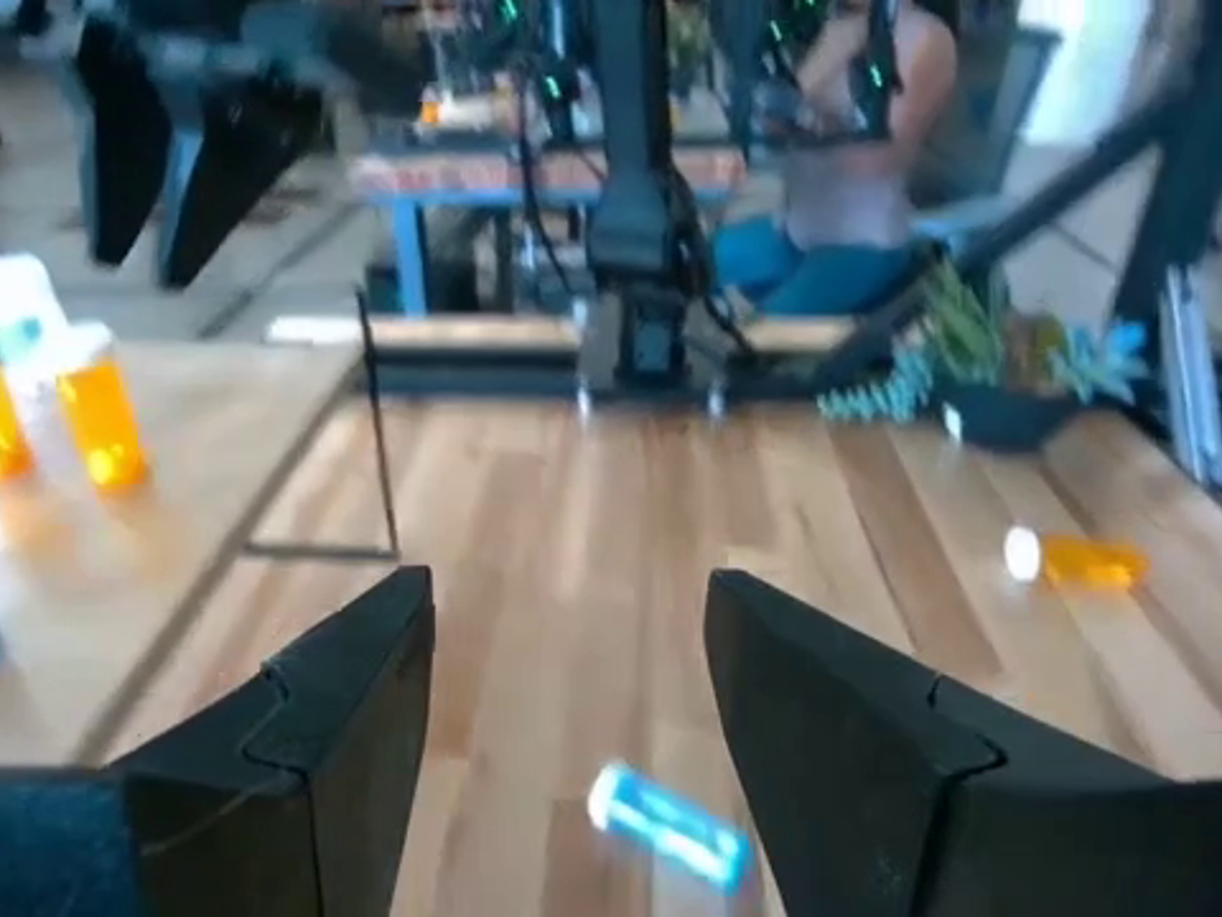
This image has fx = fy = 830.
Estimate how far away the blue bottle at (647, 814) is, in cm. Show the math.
Physical size ≈ 6.6 cm
Opposite edges: (592, 787), (744, 863)
Size in the image = √((744 - 592)² + (863 - 787)²) = 170 px
Depth = focal length · physical size / size in the image = 830 · 6.6 / 170 = 32.2 cm
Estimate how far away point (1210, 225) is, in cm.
56.1
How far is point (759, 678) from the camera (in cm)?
8.9
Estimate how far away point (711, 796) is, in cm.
36.5
